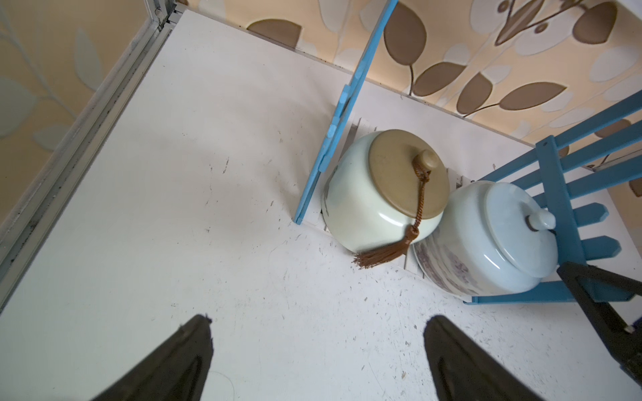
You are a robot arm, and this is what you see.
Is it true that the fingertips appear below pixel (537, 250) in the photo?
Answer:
yes
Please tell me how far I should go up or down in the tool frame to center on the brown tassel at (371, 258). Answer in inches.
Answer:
3.2 in down
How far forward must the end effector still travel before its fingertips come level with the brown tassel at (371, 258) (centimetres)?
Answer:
13.3 cm
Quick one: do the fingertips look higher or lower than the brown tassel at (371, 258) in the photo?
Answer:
lower
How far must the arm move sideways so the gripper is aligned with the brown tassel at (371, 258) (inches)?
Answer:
2.2 in right
